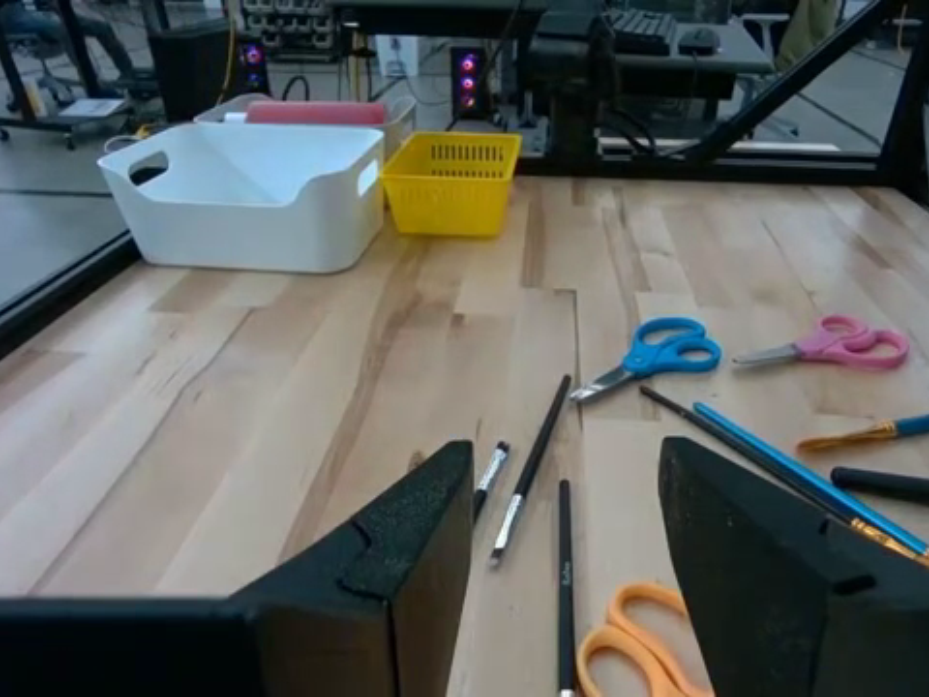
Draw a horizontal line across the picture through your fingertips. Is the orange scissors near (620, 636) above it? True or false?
False.
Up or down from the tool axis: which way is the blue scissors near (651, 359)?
To aim directly at the blue scissors near (651, 359), the end effector must shift, in its own frame, down.
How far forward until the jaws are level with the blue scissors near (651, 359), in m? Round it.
That'd be 0.27 m.
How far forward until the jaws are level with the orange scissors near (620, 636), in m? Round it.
That'd be 0.09 m.
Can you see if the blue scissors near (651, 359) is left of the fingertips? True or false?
false
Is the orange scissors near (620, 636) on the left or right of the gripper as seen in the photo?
It's right for the orange scissors near (620, 636).
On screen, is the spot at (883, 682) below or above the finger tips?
In the frame, the spot at (883, 682) is below the finger tips.
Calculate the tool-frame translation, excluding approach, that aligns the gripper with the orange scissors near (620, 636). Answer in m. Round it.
It's 0.03 m to the right and 0.12 m down in the gripper's frame.
